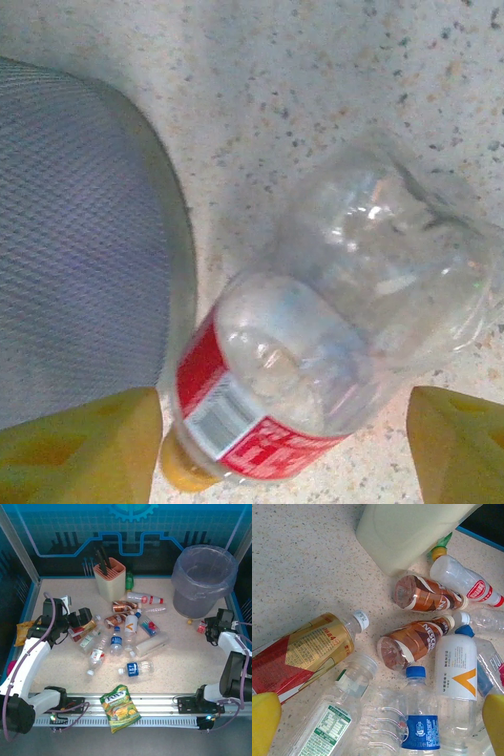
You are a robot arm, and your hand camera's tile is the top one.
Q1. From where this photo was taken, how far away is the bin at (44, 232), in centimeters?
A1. 14.5 centimeters

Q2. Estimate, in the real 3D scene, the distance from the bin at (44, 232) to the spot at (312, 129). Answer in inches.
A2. 4.0 inches

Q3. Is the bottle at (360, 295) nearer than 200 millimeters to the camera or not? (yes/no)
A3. Yes

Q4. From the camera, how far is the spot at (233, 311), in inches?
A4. 4.4 inches

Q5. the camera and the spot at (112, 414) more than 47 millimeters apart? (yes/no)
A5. Yes

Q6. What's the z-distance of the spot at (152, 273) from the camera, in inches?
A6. 7.3 inches

